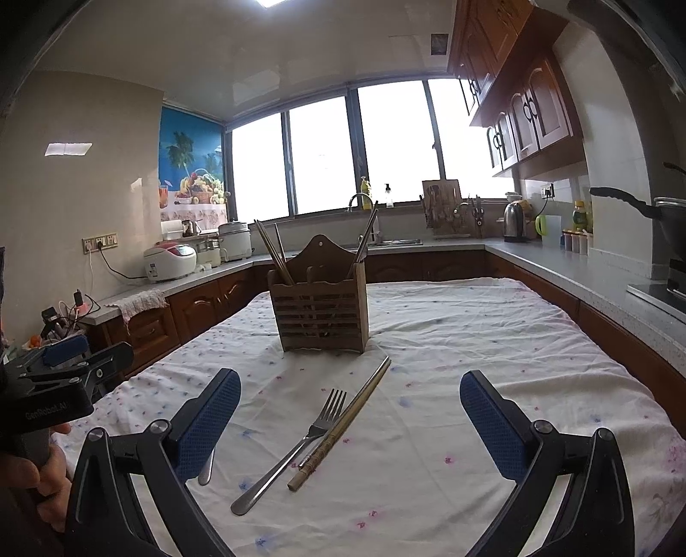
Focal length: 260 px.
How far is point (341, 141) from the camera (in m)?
2.022
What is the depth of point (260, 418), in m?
0.266
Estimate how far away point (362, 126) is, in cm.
193.5
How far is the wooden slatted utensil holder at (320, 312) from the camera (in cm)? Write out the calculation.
Actual size ≈ 19.2 cm
Edge pixels: (314, 237), (321, 349)
Size in the image = √((321 - 314)² + (349 - 237)²) = 112 px
Distance from the camera = focal length · actual size / size in the image = 260 · 19.2 / 112 = 44.6 cm
